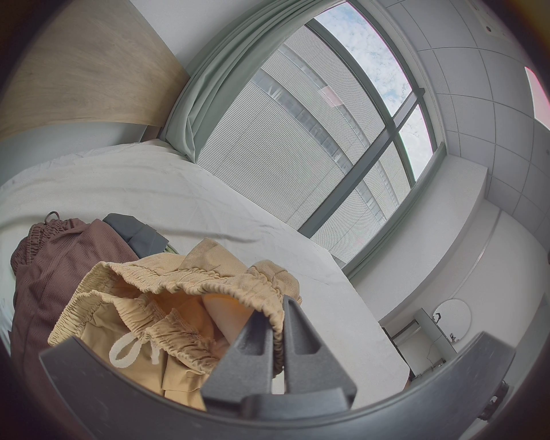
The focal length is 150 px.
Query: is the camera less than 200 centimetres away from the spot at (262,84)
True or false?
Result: True
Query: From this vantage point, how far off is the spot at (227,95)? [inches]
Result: 30.0 inches
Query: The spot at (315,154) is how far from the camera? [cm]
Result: 127.2 centimetres
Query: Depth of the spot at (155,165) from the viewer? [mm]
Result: 534 millimetres
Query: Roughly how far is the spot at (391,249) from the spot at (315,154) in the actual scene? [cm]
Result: 167.3 centimetres
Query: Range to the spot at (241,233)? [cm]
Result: 64.9 centimetres
